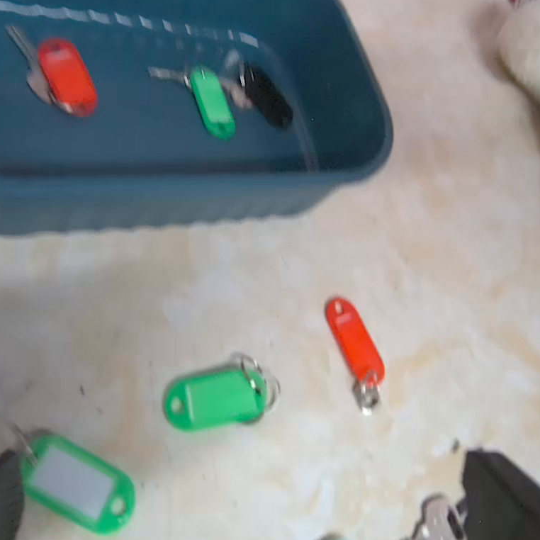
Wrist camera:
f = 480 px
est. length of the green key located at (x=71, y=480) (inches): 1.9
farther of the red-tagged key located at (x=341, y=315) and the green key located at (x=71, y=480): red-tagged key
